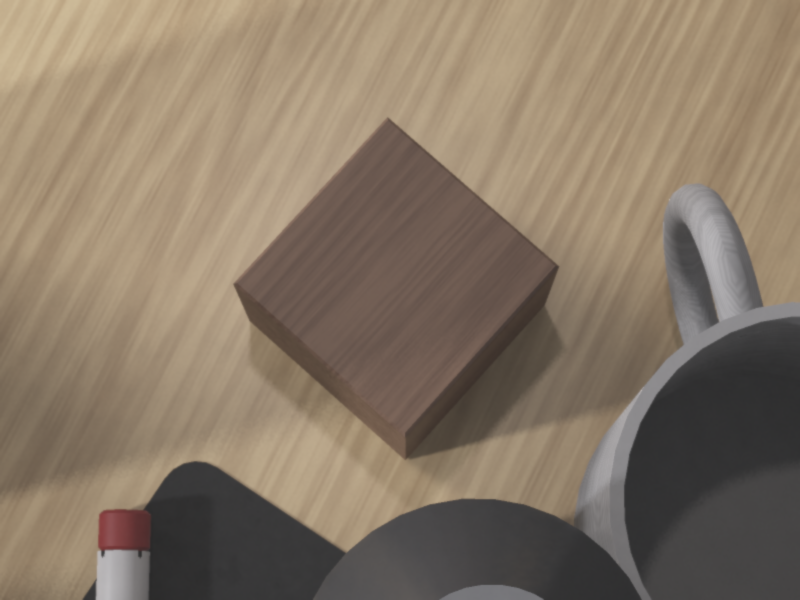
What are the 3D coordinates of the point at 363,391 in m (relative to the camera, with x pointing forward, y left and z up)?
(0.483, 0.008, -0.021)

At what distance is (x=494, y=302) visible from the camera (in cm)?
48.7

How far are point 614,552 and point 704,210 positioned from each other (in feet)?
0.26

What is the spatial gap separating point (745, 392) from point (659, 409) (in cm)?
2.2

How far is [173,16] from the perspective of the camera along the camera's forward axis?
554 millimetres

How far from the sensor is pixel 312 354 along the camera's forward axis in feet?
1.59

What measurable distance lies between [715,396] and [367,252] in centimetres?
10.3

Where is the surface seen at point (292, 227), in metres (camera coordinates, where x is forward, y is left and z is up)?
(0.490, 0.025, 0.017)

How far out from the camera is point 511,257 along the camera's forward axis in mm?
489

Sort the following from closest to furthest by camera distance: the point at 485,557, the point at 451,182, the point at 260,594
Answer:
the point at 485,557, the point at 451,182, the point at 260,594

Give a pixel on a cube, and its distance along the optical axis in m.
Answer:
[396,287], 0.487 m

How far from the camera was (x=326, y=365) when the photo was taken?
0.48 metres

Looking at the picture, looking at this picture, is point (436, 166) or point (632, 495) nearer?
point (436, 166)

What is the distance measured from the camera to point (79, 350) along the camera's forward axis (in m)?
0.54

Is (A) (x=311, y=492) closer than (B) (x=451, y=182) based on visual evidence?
No

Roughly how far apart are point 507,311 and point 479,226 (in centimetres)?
2.1

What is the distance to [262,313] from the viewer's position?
19.46 inches

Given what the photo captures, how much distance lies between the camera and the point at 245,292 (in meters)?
0.49
